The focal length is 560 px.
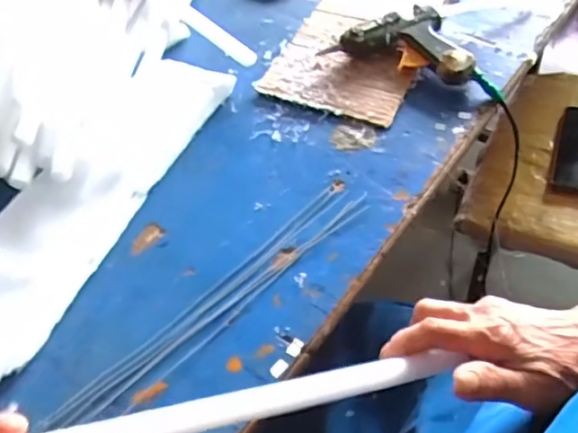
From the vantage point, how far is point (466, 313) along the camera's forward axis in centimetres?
35.0

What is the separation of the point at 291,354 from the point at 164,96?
0.30 meters

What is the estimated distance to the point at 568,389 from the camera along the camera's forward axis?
1.024 ft

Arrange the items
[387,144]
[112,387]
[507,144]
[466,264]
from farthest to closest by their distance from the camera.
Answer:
1. [466,264]
2. [507,144]
3. [387,144]
4. [112,387]

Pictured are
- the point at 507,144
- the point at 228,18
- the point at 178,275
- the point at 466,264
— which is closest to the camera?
the point at 178,275

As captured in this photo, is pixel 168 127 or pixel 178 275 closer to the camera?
pixel 178 275

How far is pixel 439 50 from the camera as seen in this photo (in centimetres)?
54.5

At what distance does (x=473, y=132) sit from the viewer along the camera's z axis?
0.52m

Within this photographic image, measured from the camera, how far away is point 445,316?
13.92 inches

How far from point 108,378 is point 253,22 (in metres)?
0.42

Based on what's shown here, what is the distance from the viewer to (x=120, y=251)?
489mm

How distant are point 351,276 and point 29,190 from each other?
0.915ft

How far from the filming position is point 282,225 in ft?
1.58

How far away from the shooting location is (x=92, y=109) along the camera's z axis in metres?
0.56

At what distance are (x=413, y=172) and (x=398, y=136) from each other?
0.05m

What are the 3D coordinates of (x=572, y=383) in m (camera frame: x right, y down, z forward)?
(0.166, 0.098, 0.314)

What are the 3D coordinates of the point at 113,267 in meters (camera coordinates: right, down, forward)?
(-0.139, 0.041, 0.479)

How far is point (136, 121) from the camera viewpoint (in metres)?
0.56

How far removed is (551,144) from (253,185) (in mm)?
483

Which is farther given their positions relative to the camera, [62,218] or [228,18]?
[228,18]

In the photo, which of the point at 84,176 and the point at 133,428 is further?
the point at 84,176

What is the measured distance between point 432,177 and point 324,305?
15.3cm

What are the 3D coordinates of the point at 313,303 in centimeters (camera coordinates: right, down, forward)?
(2.0, 6.6, 43.3)
